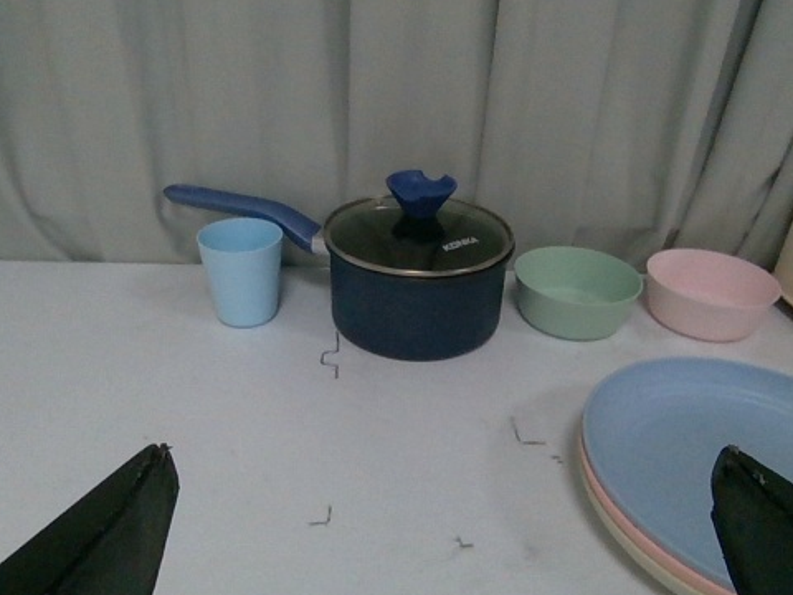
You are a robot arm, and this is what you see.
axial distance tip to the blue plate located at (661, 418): 12.0 inches.
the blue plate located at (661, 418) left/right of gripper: Right.
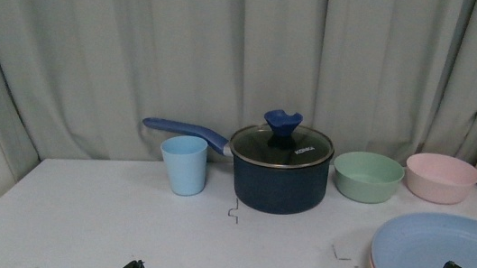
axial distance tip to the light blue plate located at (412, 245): 12.1 inches.
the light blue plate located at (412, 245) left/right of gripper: Right.
